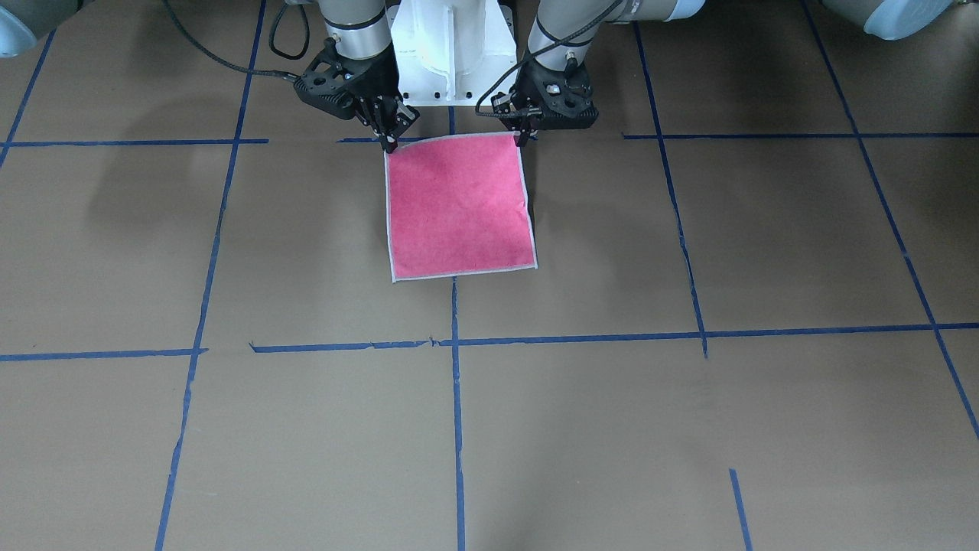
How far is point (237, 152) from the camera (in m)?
0.961
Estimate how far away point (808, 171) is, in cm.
100.6
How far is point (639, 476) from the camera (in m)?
0.761
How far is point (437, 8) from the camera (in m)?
0.915
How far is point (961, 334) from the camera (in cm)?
88.1
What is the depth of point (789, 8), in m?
1.186
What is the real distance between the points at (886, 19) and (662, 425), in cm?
63.9
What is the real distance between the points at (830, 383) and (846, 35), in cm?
80.5
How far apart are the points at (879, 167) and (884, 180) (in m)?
0.027
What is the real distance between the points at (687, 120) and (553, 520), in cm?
77.8
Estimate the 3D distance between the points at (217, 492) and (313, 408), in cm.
16.4
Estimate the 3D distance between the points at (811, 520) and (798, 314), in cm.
31.9
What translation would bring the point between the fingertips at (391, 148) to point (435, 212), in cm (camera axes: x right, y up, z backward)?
6.0, -8.9, -8.0
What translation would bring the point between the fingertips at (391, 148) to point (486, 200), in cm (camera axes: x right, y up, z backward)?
14.8, -6.7, -8.6
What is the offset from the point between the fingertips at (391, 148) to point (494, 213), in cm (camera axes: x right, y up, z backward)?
16.1, -9.1, -9.0
